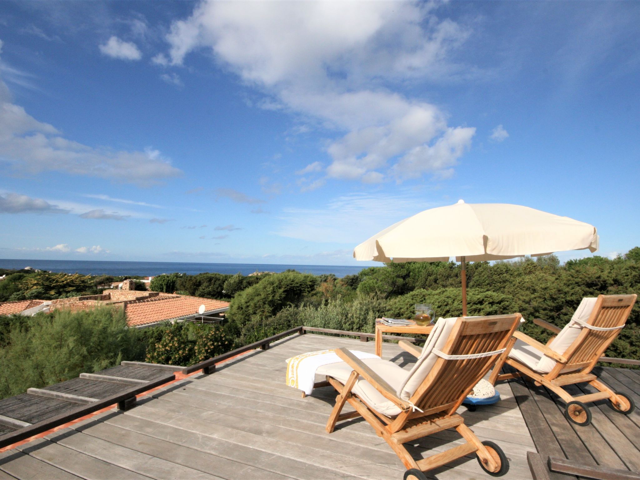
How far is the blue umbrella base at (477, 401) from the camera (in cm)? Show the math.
Edges: (462, 404), (499, 396)
Actual size ≈ 32.0 cm
Size in pixels = √((499 − 462)² + (404 − 396)²) = 38 px
Focal length ≈ 320 px
Distance = focal length × actual size ÷ size in pixels = 320 × 32.0 ÷ 38 = 269.5 cm
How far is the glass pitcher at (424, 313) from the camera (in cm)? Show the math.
Edges: (424, 303), (424, 326)
Actual size ≈ 24.5 cm
Size in pixels = 326 − 303 = 23 px
Distance = focal length × actual size ÷ size in pixels = 320 × 24.5 ÷ 23 = 340.9 cm
